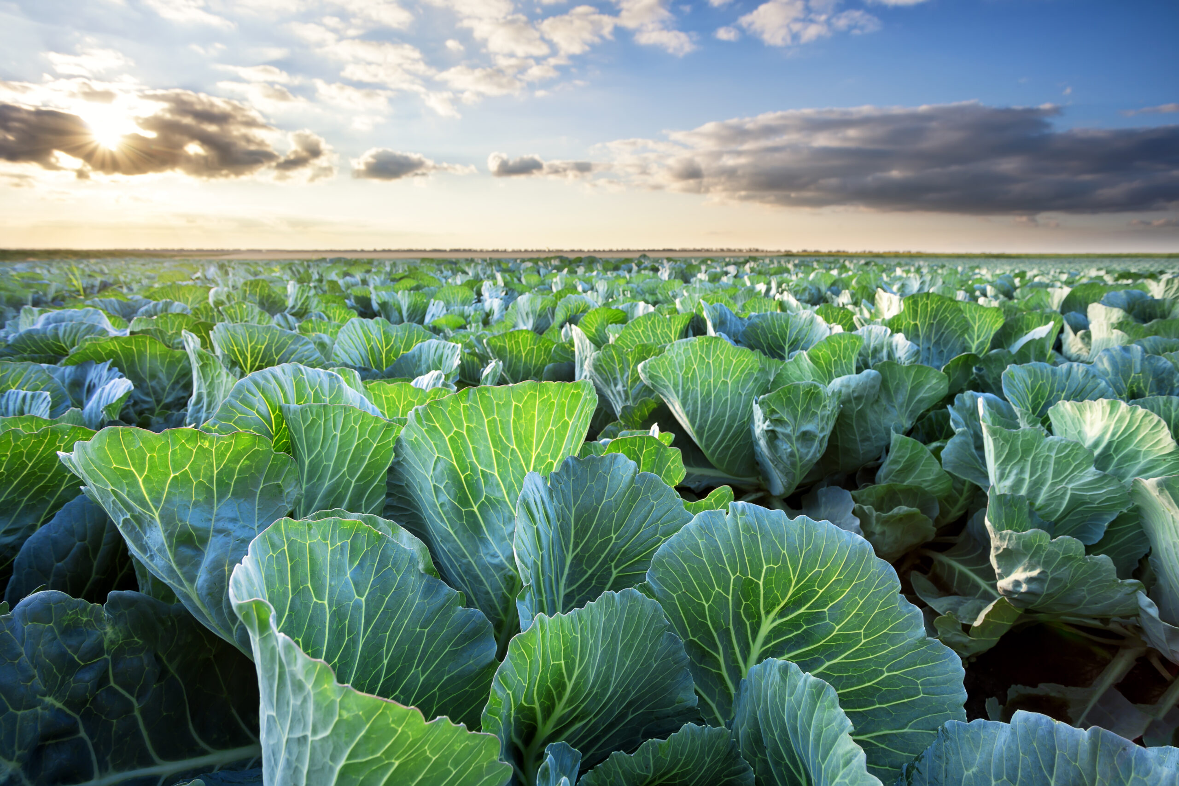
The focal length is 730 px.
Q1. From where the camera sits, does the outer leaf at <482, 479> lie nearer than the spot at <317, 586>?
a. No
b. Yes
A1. a

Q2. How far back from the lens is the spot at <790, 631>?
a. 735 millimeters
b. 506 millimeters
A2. a

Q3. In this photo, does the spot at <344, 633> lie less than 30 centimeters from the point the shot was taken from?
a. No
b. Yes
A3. a

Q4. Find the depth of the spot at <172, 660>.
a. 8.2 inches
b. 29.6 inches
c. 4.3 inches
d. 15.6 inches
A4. b

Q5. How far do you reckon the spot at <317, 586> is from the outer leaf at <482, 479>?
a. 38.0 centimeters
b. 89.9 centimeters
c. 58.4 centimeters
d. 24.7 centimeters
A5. d

